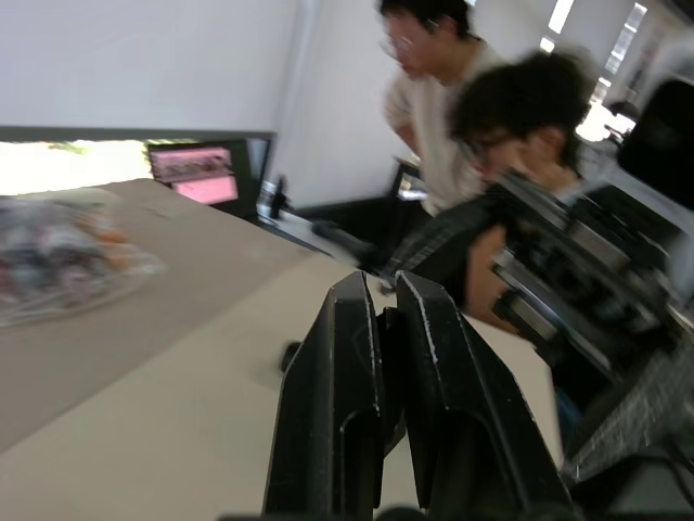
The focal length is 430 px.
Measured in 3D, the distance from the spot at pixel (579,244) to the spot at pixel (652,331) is 0.03 m.
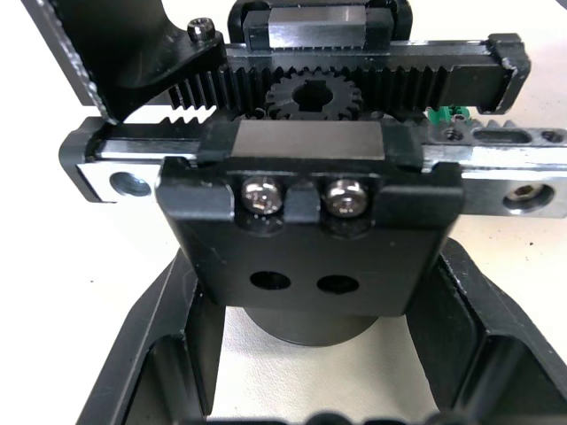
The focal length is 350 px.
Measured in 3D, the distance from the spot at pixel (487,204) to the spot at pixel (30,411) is 0.12 m.
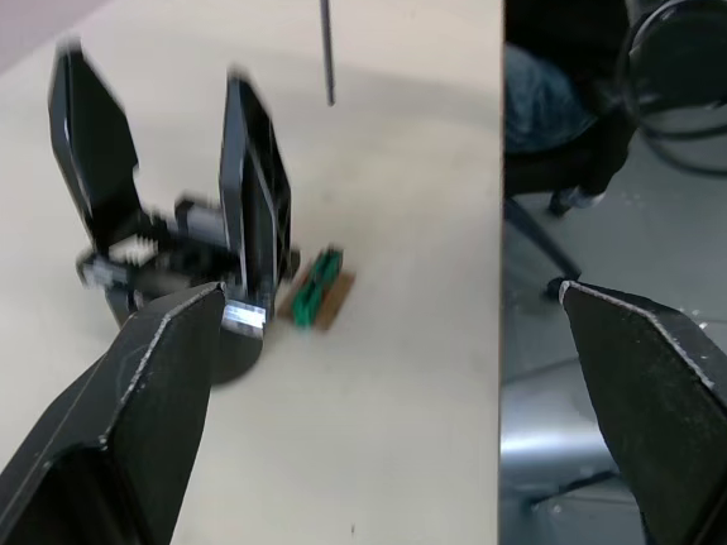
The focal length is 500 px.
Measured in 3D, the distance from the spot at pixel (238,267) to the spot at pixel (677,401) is 0.15 m.
